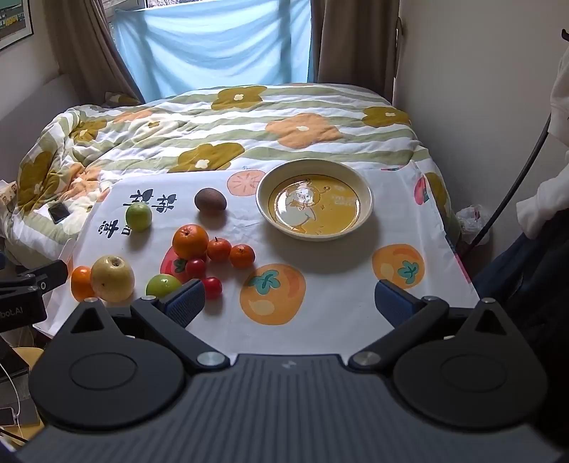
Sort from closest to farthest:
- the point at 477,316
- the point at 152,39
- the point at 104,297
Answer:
the point at 477,316, the point at 104,297, the point at 152,39

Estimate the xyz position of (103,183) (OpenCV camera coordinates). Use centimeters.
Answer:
(-73.5, -14.5, 86.8)

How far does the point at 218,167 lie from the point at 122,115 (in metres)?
0.83

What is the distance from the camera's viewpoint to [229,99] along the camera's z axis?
1233mm

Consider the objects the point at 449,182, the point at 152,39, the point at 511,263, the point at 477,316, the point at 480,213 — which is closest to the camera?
the point at 477,316

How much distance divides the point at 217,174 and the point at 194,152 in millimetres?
466

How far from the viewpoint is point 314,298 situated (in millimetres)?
352

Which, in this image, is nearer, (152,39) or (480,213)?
(480,213)

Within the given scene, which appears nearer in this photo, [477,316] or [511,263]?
[477,316]

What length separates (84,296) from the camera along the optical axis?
311mm

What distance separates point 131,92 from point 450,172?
196.9cm

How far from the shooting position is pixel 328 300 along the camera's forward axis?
0.35m

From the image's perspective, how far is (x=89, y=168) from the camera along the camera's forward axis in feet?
3.07

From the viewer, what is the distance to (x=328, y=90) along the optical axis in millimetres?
1237

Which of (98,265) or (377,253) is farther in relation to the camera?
(377,253)

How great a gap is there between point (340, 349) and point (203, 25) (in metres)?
1.77

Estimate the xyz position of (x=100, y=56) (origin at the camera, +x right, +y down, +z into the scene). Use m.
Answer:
(-1.235, -1.078, 1.164)

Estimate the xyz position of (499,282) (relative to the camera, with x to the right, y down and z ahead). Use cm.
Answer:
(38.1, 11.4, 35.3)

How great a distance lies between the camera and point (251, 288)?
0.36 meters

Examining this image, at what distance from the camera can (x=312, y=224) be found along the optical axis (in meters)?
0.43

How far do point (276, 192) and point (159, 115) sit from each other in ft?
3.38

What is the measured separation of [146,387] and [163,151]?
1.09 metres

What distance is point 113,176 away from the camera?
892 mm
